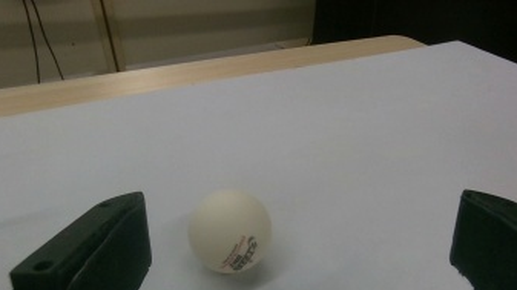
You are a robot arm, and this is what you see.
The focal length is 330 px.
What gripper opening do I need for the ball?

Roughly 0.038 metres

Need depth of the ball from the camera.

Roughly 0.145 metres

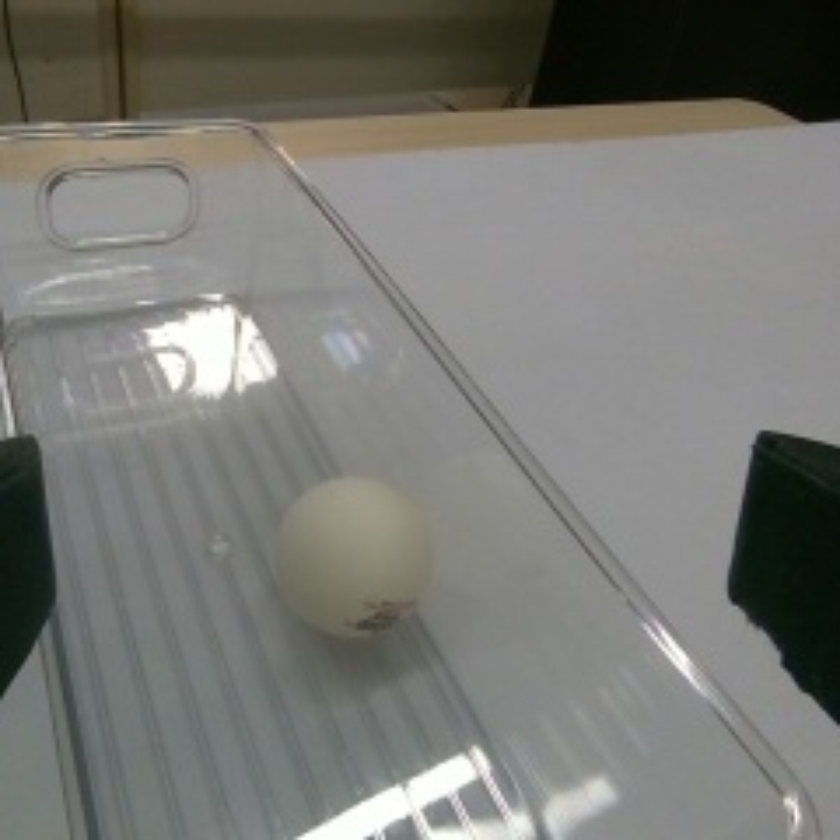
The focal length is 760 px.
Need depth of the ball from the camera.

Roughly 0.181 metres

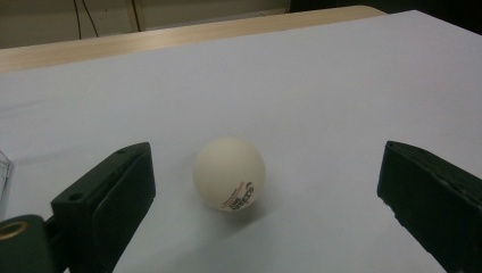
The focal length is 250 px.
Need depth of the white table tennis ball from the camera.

Roughly 0.121 metres

